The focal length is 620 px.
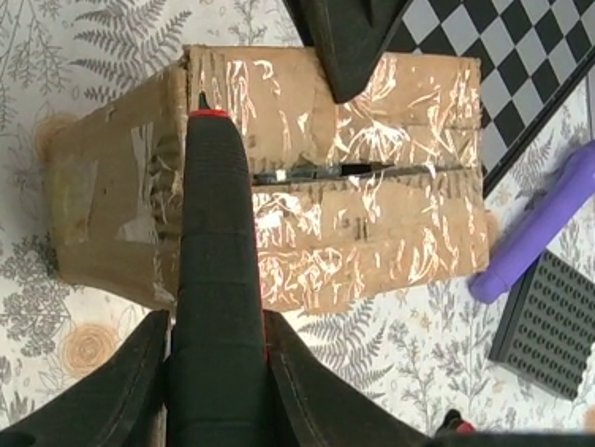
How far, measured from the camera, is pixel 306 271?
260 mm

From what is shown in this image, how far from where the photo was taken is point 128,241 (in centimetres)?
28.0

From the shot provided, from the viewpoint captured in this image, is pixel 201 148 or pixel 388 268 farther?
pixel 388 268

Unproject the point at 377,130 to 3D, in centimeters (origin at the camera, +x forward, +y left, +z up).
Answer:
(28.6, -3.5, 4.1)

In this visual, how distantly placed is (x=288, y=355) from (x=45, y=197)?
343mm

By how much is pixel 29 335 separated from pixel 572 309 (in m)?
0.553

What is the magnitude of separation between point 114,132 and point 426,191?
0.149 metres

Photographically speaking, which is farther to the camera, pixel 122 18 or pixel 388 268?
pixel 122 18

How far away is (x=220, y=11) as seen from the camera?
0.479 meters

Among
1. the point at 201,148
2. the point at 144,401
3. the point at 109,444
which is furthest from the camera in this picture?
the point at 201,148

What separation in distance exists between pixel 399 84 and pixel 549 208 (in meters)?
0.425

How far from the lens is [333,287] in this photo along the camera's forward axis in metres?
0.268

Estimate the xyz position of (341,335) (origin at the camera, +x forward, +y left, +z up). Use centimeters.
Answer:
(54.7, -3.7, -9.7)

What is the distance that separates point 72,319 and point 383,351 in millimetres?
287

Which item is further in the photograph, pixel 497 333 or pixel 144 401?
pixel 497 333

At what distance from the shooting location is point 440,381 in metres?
0.616

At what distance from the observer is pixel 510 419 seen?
0.675 m

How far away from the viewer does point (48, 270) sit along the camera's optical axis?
15.97 inches

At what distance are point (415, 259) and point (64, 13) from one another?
290 millimetres

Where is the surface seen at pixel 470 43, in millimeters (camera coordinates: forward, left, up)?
(601, -158, 166)

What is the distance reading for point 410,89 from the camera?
298mm

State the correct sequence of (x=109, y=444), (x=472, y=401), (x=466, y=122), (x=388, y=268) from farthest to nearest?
(x=472, y=401), (x=466, y=122), (x=388, y=268), (x=109, y=444)

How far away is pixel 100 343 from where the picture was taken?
16.80 inches
